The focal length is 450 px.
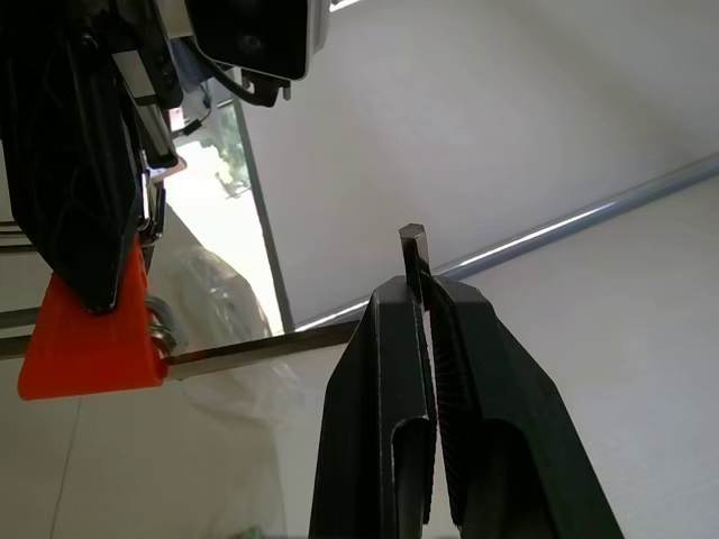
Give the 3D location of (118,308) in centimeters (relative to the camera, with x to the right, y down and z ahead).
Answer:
(-5.7, 0.9, 10.6)

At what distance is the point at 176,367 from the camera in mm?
118

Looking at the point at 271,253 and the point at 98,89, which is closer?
the point at 98,89

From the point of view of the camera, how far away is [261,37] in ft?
0.509

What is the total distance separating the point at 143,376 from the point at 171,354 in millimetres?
16

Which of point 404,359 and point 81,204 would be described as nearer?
point 404,359

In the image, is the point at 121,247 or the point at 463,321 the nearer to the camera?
the point at 463,321

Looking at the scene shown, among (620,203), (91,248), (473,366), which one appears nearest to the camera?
(473,366)

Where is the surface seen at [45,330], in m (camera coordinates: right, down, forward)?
(-0.073, 0.014, 0.104)

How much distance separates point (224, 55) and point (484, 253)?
73.0 centimetres

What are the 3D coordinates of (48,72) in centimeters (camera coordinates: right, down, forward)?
(-6.9, -4.5, 9.8)

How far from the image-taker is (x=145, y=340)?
0.342 ft

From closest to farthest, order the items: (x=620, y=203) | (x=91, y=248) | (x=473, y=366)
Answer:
(x=473, y=366), (x=91, y=248), (x=620, y=203)

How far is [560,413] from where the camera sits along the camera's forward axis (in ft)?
0.205

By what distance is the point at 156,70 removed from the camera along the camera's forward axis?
12.9 centimetres

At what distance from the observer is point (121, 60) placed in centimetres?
11.5

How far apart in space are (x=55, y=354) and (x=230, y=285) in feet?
1.897

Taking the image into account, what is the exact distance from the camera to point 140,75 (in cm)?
12.3

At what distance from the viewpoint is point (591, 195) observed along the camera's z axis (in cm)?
81.7

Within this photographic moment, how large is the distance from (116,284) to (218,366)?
0.114 feet

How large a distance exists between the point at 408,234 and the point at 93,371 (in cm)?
7.9

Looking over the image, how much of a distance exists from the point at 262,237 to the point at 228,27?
80.6 centimetres

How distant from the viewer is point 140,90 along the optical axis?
0.414ft
